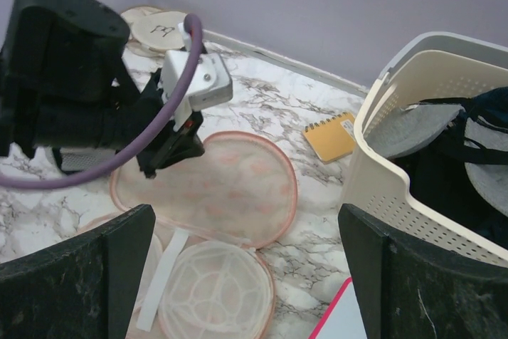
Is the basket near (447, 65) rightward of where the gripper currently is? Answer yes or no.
yes
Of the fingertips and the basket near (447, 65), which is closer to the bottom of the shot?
the fingertips
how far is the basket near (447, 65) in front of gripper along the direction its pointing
31.3 centimetres
